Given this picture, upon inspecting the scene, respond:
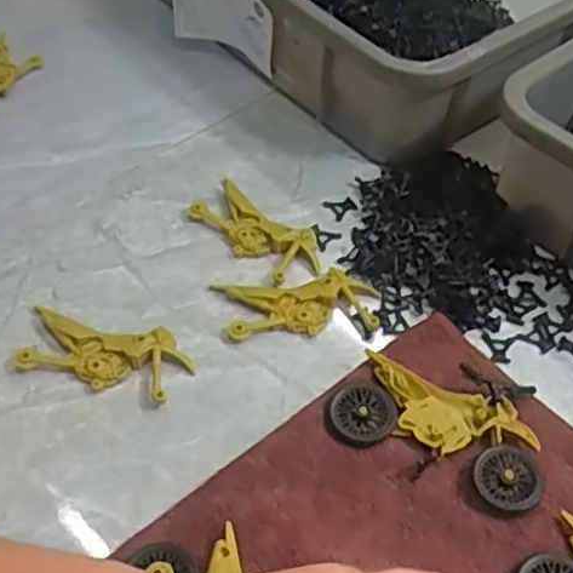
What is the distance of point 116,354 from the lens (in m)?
0.467

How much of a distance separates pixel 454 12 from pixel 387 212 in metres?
0.251

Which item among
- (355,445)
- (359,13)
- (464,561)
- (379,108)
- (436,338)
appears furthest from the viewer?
(359,13)

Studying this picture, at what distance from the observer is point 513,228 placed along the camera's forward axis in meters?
0.547

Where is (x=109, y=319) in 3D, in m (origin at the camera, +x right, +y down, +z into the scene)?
(-0.111, 0.021, 0.497)

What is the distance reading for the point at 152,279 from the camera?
0.520m

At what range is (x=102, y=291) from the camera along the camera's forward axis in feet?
1.665

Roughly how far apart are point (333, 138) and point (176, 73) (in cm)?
15.7

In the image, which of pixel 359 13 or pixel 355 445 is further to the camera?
pixel 359 13

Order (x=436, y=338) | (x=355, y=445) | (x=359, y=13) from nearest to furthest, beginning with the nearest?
(x=355, y=445)
(x=436, y=338)
(x=359, y=13)

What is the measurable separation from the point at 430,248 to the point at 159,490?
0.790ft

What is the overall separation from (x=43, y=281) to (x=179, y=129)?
18.0 cm

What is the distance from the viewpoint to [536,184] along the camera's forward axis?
52.7cm

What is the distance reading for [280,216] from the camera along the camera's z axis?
0.563m

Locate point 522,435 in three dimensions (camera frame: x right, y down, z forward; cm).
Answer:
(13.2, 8.3, 43.7)

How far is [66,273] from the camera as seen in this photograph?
1.704 feet

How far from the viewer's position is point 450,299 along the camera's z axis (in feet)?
1.682

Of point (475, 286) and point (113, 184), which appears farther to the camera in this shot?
point (113, 184)

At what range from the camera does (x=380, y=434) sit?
1.434 feet

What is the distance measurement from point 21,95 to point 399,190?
31.9cm

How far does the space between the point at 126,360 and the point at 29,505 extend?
100mm

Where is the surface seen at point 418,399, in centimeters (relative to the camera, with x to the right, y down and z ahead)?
(7.6, 6.5, 45.0)

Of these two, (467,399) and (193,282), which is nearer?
(467,399)
